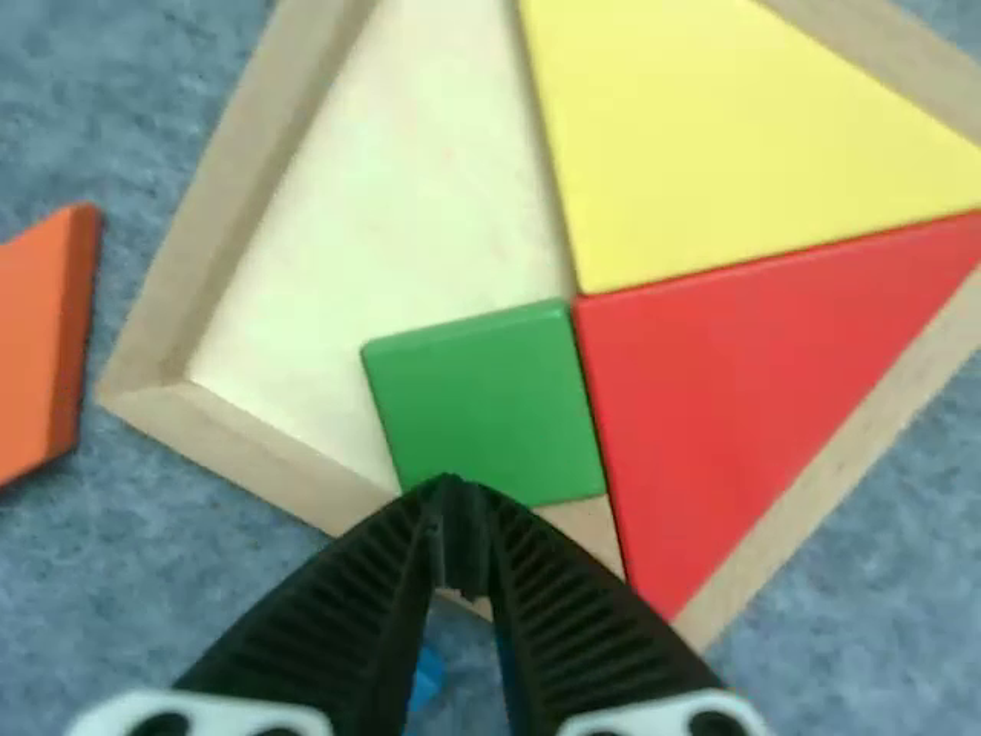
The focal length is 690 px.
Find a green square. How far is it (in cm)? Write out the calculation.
Pixel: (486, 402)
Edge pixels: (385, 435), (585, 395)
Apparent span = sqrt((585 - 385)^2 + (435 - 395)^2) = 204 px
True span ≈ 3.5 cm
Distance = focal length * true span / apparent span = 690 * 3.5 / 204 = 11.8 cm
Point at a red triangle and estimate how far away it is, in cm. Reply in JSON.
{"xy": [751, 384], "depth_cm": 11.2}
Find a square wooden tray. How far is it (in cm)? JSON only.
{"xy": [207, 253], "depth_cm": 11.5}
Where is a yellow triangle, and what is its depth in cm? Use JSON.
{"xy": [719, 132], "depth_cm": 10.3}
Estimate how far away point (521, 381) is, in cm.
11.5
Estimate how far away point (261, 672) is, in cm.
8.0
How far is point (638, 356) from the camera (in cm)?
11.2
